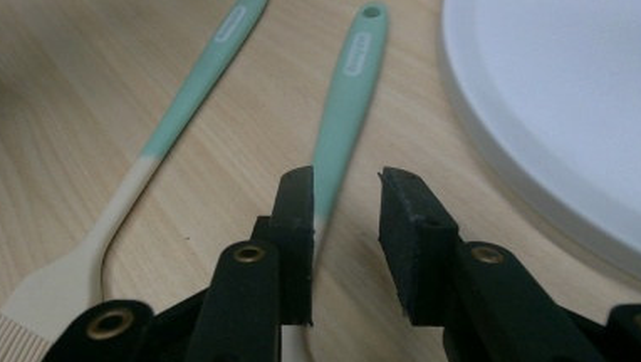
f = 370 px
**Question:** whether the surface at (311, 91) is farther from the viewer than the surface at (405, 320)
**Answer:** yep

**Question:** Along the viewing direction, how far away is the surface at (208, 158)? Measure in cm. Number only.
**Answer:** 14.6

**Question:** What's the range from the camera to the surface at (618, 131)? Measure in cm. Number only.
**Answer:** 11.8

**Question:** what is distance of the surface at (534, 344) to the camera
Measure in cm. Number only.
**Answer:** 4.8

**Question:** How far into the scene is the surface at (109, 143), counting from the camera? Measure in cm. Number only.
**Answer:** 15.6

